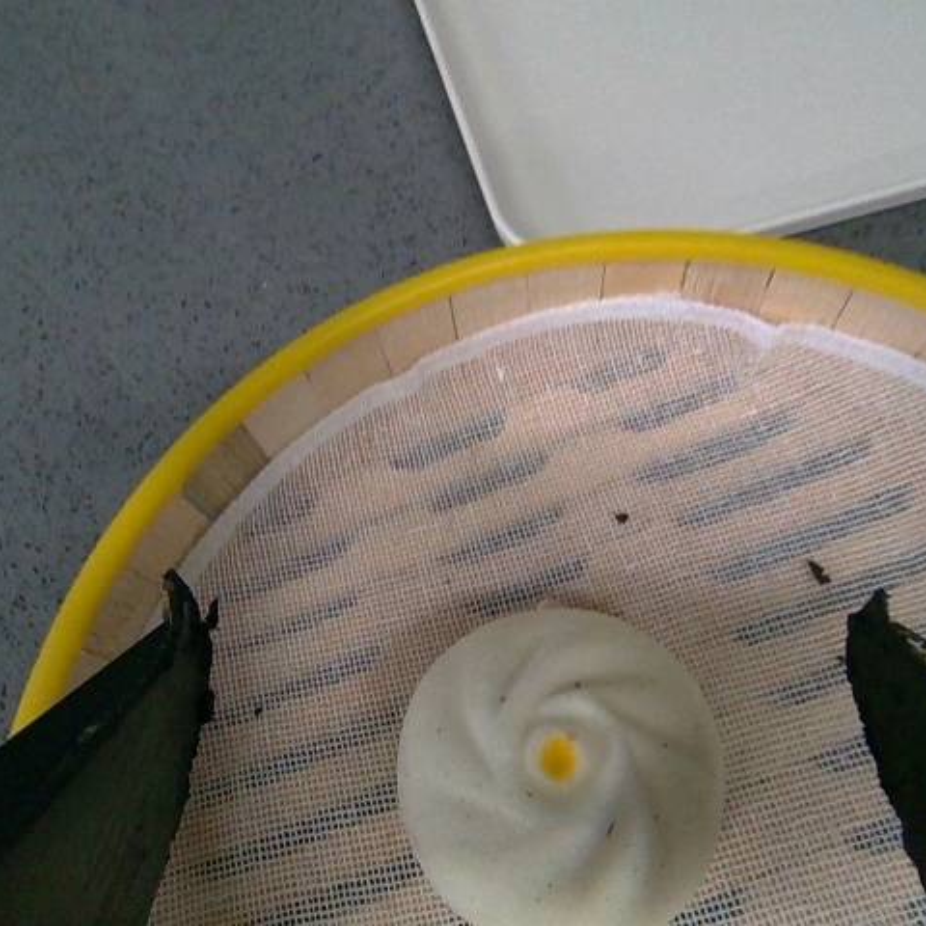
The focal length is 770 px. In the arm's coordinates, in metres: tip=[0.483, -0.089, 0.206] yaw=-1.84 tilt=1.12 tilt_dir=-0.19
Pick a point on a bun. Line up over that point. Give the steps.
Bun: at (562, 778)
Going straight down, the gripper lands at: (540, 687)
Offset right in the image ≈ 0.003 m
Offset up in the image ≈ -0.014 m
Image right, in the arm's axes = (cos(yaw), sin(yaw)) = (cos(-1.84), sin(-1.84)) = (-0.266, -0.964)
Image up, in the arm's axes = (-sin(yaw), cos(yaw)) = (0.964, -0.266)
Move = offset right × image right + offset up × image up = 0.003 × (-0.266, -0.964) + (-0.014) × (0.964, -0.266) = (-0.014, 0.001) m
Goal = tip + move = (0.483, -0.089) + (-0.014, 0.001) = (0.469, -0.088) m
Distance to move = √((-0.014)² + 0.001²) = 0.014 m
Lined up before the move (within 0.02 m)? 0.014 < 0.02, so yes
